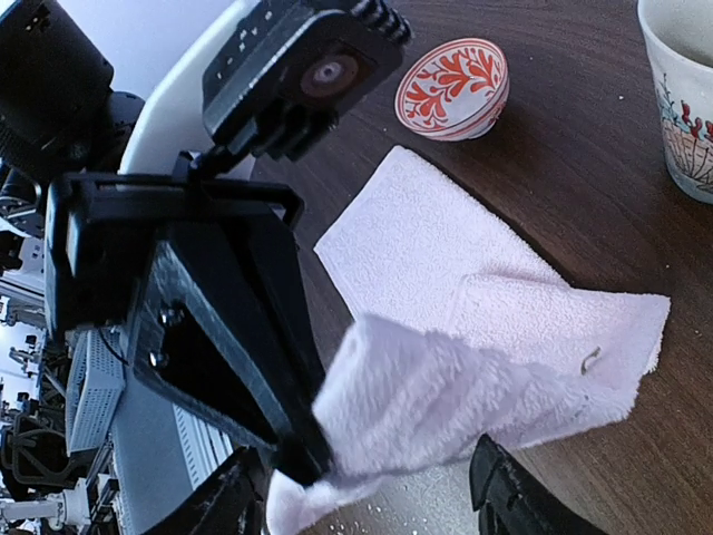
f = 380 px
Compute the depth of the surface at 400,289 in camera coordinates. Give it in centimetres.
33.7 centimetres
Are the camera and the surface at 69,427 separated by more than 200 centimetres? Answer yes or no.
no
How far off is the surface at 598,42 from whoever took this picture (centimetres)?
27.5 centimetres
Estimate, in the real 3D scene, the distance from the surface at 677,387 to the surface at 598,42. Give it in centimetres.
31.5 centimetres
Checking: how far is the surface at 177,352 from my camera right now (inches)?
4.5 inches
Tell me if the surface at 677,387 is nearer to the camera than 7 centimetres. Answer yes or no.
no
